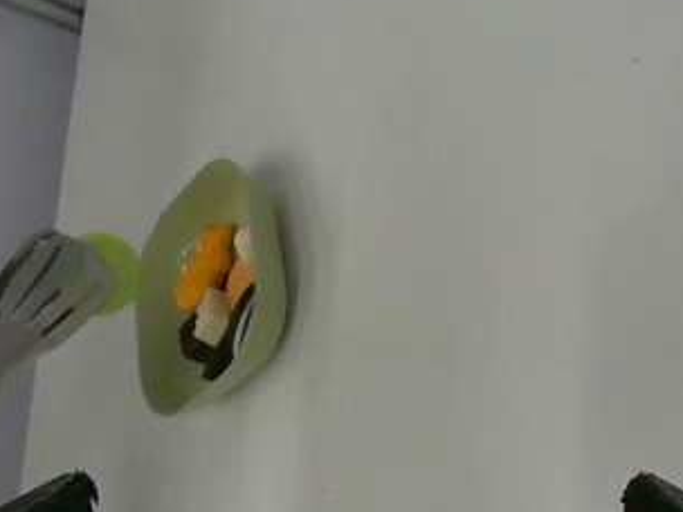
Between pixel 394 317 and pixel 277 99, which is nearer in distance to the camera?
pixel 394 317

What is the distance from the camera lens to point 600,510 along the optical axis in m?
0.32

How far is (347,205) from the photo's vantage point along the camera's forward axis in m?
0.49

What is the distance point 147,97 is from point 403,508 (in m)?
0.47

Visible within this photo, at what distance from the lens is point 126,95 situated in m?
0.79

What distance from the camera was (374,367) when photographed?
0.44 metres

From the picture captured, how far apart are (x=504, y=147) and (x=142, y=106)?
0.43 m

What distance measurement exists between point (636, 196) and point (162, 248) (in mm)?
350

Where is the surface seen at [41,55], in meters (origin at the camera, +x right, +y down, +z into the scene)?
(-0.311, -0.206, 0.958)

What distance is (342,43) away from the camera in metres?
0.53

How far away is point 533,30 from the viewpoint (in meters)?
0.41

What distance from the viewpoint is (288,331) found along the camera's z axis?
1.678 feet

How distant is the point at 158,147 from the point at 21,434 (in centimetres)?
36.5

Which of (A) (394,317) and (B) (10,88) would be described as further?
(B) (10,88)

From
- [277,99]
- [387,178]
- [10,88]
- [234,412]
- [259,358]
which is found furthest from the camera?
[10,88]

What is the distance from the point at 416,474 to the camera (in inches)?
15.75

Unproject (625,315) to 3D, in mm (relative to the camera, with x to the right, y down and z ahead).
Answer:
(108, 23, 331)

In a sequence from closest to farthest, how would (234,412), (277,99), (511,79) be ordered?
(511,79), (234,412), (277,99)

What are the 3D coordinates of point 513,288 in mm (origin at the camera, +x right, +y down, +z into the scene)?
(74, 14, 380)

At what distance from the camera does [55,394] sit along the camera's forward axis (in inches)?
31.03

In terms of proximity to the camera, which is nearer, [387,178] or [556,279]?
[556,279]

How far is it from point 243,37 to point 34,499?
21.18 inches

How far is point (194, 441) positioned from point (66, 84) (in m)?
0.54
